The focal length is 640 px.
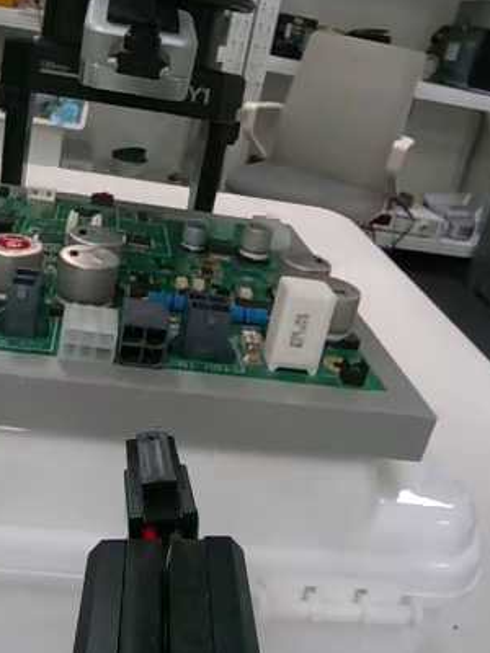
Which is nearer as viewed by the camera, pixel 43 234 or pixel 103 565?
pixel 103 565

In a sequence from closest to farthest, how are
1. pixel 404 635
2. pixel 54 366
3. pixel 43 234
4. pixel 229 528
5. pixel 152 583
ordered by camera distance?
pixel 152 583 → pixel 54 366 → pixel 229 528 → pixel 404 635 → pixel 43 234

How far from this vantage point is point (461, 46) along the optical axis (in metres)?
2.736

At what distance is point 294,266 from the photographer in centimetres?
22.1

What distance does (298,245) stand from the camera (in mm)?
282

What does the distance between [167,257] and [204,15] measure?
11.2 cm

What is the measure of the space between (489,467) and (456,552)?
26.6 cm

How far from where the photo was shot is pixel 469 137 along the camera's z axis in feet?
10.299

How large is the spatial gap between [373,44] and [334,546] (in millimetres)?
2150

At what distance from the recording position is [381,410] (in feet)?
0.571

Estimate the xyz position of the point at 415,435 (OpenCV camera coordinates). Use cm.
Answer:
(4.5, 2.8, 17.8)

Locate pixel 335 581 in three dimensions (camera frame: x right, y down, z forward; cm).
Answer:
(2.5, 7.1, 18.9)

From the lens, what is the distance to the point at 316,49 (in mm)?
2092

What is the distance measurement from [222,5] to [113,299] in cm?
15.0

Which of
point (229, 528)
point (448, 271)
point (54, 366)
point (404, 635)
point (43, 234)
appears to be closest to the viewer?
point (54, 366)

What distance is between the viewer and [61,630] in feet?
0.634

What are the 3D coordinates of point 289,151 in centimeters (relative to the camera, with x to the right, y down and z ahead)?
(15.0, -59.2, 213.6)

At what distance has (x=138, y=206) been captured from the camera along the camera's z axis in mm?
288

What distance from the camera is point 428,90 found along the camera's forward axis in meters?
2.666

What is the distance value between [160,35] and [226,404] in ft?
0.442

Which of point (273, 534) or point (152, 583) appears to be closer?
point (152, 583)

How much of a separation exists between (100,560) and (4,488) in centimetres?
7.7

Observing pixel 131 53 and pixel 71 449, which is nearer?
pixel 71 449
